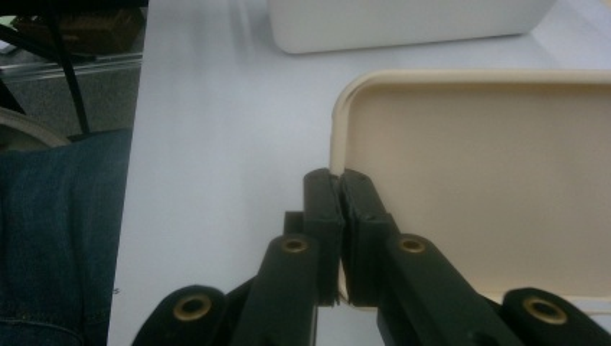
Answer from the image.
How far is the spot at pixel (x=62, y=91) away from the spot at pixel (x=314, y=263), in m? about 1.404 m
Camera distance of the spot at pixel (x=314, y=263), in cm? about 6.5 cm
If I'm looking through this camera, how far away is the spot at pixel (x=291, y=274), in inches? about 2.4 in
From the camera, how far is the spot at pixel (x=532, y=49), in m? about 0.301 m
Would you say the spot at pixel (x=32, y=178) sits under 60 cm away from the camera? yep
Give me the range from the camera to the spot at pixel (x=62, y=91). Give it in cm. about 111.8 cm
